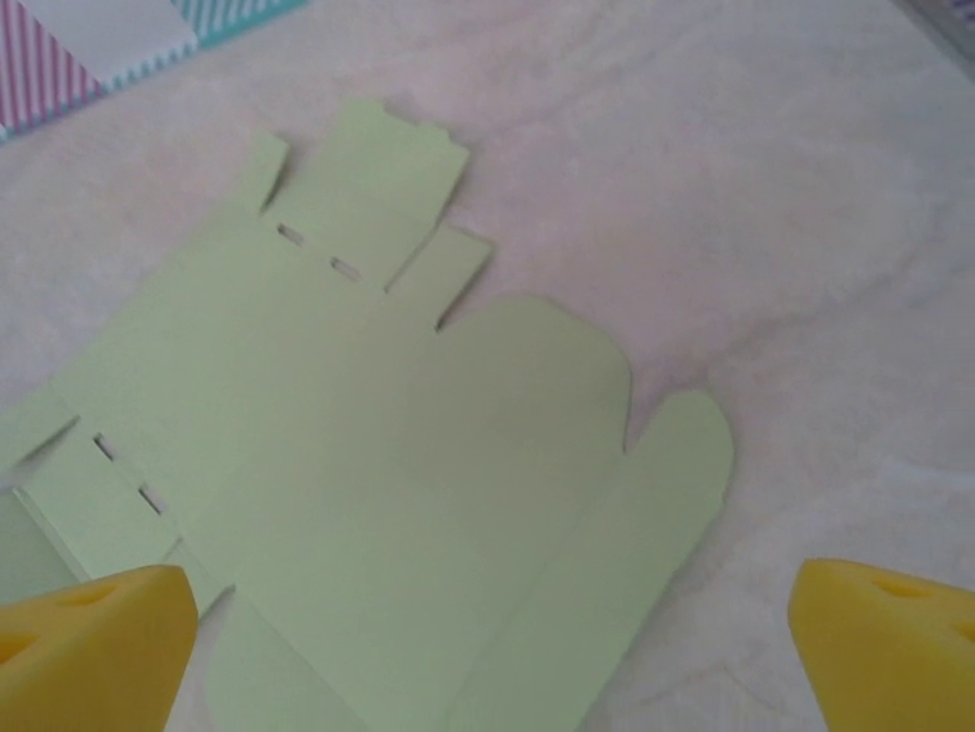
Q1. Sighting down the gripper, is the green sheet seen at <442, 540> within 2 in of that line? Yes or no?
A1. No.

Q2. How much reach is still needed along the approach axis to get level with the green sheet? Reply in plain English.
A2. 4.6 in forward.

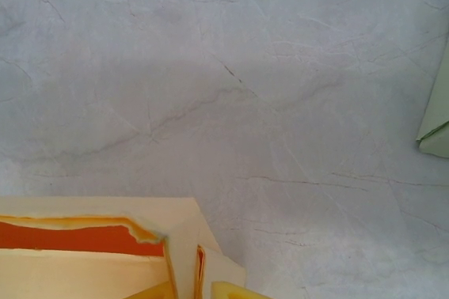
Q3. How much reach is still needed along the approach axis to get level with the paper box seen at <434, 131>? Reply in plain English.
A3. 3.1 in forward.

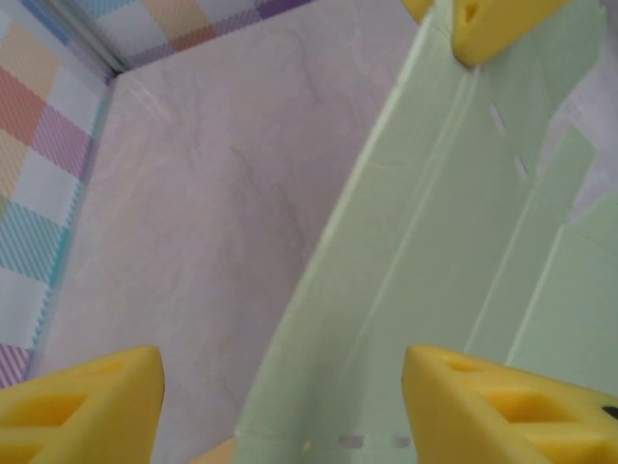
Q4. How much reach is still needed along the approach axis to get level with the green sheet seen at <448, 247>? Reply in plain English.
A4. 2.9 in forward.

